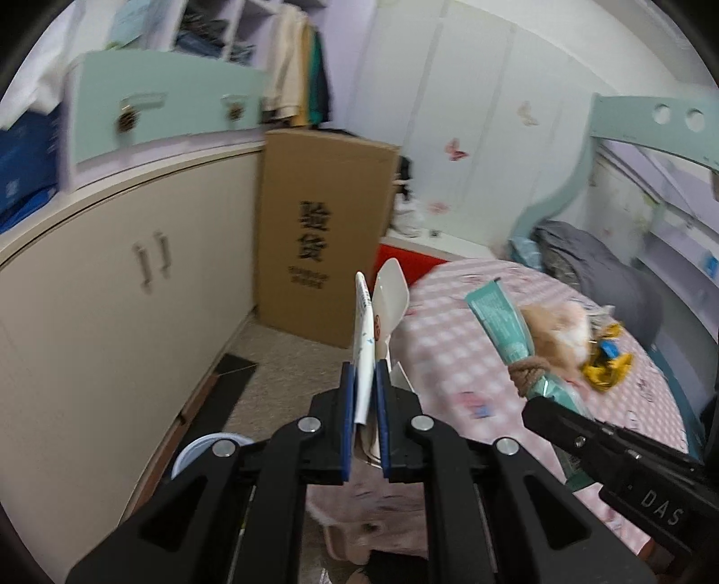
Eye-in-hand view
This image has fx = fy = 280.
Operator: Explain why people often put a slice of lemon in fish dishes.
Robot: Lemon adds a fresh, sour flavour and helps mask the fishy smell.
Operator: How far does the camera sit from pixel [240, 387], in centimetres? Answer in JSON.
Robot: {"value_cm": 91.6}
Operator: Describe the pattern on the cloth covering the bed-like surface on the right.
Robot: pink and white checks
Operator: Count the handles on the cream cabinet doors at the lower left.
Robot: There are two handles on the cream cabinet doors.
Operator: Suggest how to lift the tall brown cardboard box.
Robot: with both hands, supporting its base
